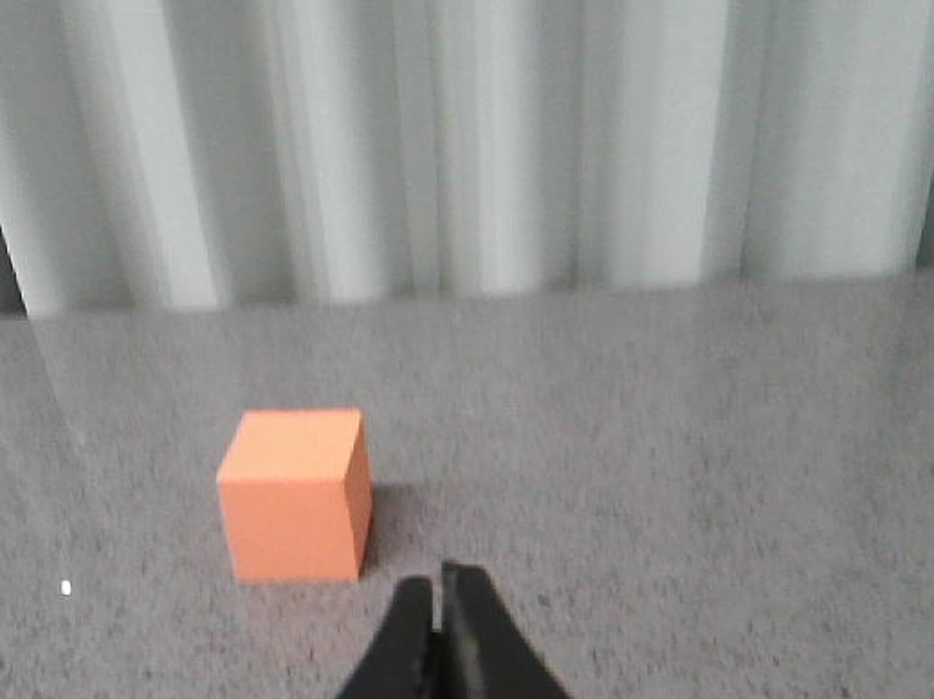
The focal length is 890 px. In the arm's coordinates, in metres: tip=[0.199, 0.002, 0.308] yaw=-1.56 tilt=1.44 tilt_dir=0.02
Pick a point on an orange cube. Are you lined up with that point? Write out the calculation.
Orange cube: at (294, 469)
Going straight down, the gripper lands: below the picture
Gap right in the picture ≈ -0.076 m
Gap up in the picture ≈ 0.258 m
Picture right, in the arm's axes = (cos(yaw), sin(yaw)) = (cos(-1.56), sin(-1.56)) = (0.011, -1.000)
Picture up, in the arm's axes = (-sin(yaw), cos(yaw)) = (1.000, 0.011)
Move = gap right × picture right + gap up × picture up = -0.076 × (0.011, -1.000) + 0.258 × (1.000, 0.011) = (0.257, 0.079) m
Goal = tip + move = (0.199, 0.002) + (0.257, 0.079) = (0.456, 0.081) m
Distance to move = √(0.257² + 0.079²) = 0.269 m
Lined up (within 0.02 m)? 0.269 ≥ 0.02, so no
